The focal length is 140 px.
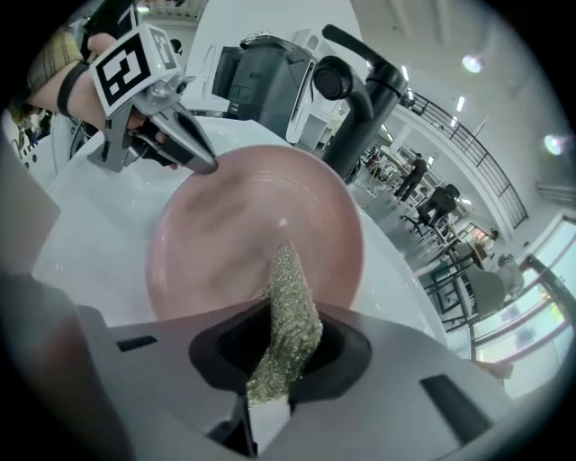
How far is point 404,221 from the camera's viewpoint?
230.0cm

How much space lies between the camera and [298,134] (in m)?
1.161

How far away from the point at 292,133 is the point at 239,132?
1.105 m

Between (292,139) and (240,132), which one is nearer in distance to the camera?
(240,132)

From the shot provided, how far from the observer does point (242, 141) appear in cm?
25.3

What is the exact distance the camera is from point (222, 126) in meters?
0.261

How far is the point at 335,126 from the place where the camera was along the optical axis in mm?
2369

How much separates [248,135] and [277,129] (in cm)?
96.8

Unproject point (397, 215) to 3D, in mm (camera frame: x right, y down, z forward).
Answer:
(2225, -335, 2234)

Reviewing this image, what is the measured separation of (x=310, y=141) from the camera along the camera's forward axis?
2341 mm

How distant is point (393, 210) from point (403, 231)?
0.725 m

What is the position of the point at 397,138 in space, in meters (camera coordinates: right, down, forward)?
(3.738, -3.149, 3.201)

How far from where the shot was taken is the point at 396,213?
7.449ft

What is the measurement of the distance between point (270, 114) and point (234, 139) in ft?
3.055

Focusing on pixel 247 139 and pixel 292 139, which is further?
pixel 292 139

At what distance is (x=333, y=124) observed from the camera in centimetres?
230.9
